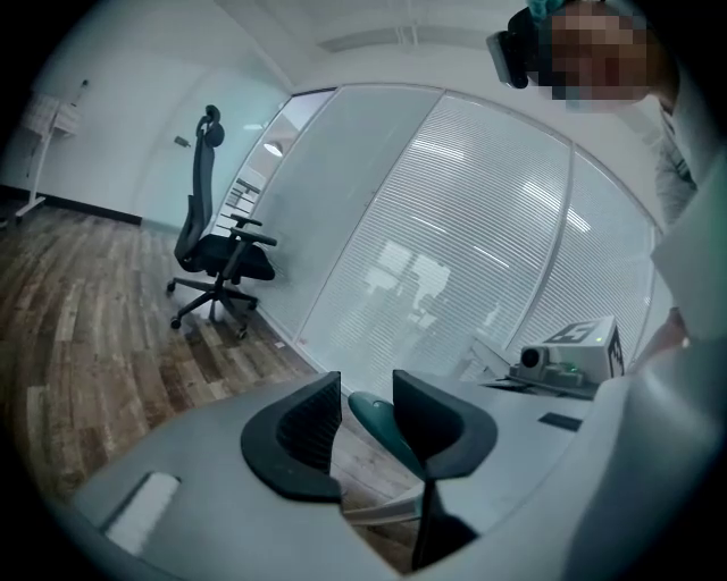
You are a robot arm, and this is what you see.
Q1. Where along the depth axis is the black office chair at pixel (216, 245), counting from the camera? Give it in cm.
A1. 81.9

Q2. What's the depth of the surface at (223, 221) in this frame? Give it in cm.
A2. 187.0

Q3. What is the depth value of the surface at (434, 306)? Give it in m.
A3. 0.858

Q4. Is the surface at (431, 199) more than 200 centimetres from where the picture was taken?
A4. no

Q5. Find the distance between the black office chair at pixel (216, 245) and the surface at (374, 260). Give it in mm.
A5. 961

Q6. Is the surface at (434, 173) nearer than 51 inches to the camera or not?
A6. yes

